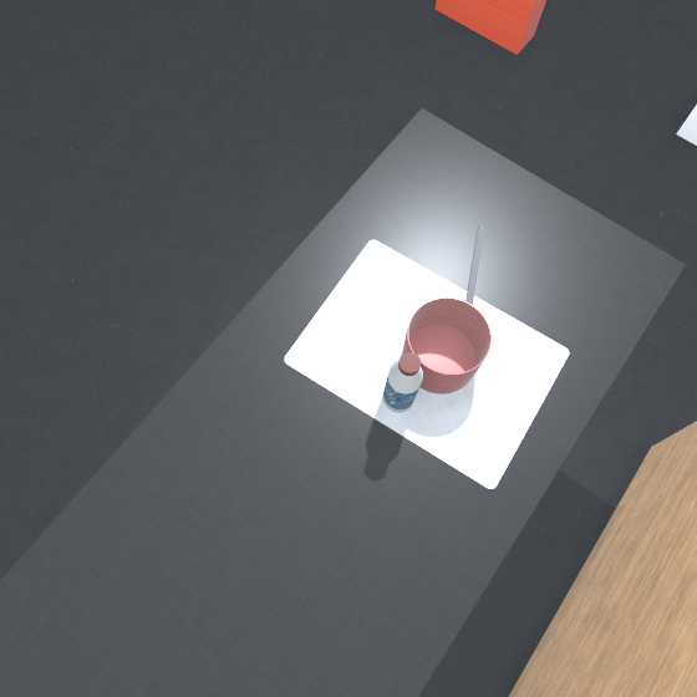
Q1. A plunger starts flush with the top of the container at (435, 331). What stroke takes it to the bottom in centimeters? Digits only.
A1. 8.9

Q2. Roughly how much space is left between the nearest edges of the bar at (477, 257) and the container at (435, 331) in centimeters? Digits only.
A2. 2.0

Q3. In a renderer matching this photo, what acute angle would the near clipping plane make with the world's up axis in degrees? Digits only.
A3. 67

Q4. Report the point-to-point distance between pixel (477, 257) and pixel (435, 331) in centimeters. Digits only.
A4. 16.2

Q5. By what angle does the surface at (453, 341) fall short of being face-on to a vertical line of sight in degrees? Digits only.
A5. 0

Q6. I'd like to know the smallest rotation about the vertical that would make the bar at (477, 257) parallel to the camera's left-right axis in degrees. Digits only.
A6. 78

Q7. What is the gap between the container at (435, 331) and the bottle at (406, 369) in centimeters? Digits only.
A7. 0.8

